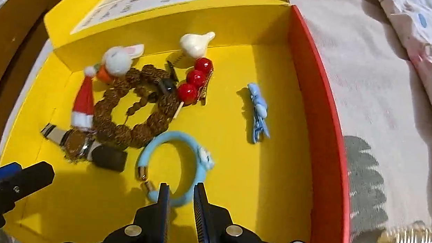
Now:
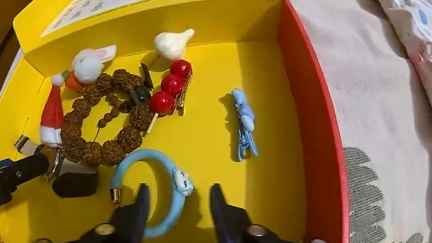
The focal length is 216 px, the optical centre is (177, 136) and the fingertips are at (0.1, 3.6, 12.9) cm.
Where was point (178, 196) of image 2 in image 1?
[202, 169]
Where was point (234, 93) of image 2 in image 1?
[249, 86]
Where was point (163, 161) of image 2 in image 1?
[188, 141]
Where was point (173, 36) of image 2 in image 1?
[197, 37]
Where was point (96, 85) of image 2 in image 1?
[125, 78]
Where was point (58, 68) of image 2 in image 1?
[89, 62]
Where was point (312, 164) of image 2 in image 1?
[316, 145]
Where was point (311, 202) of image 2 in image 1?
[317, 180]
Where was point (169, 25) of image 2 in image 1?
[192, 27]
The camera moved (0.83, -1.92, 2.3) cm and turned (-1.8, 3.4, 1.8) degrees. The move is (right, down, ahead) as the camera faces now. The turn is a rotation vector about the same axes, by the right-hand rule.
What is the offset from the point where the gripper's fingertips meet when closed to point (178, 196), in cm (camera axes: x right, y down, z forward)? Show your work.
Same point in image 1: (202, 169)
Lens distortion: small
Corrected for the turn = (202, 169) rotated by (1.8, -3.4, -1.8) degrees = (190, 161)
Disparity in y = 161 - 196 = -35 px
Pixels from centre = 161 - 136 = 25 px
Depth = (focal length · move down - pixels from centre · move ahead) / disparity = (216 · (-1.92) - 25 · 2.3) / (-35) = (-414.72 - 57.5) / (-35) = -472.22 / (-35) = 13.5 cm
Right of the camera = (x - centre x) · depth / focal length = (178 - 177) · 13.5 / 216 = 0.1 cm
Down from the camera = (y - centre y) · depth / focal length = (196 - 136) · 13.5 / 216 = 3.8 cm
Offset = (right, down, depth) - fingertips = (0.1, 3.8, 13.5) - (0.1, 3.6, 12.9) = (0.0, 0.2, 0.6) cm
Would closing now pinch that exact spot? maybe
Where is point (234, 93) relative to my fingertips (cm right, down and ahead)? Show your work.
Same point in image 1: (249, 86)
Lens distortion: too large to triangulate
Estimated depth ≈ 15.8 cm
Right of the camera ≈ 4.4 cm
Down from the camera ≈ -3.3 cm
Offset = (right, down, depth) - fingertips = (4.4, -3.3, 15.8) - (0.1, 3.6, 12.9) = (4.3, -6.9, 2.9) cm
Would closing now pinch that exact spot? no
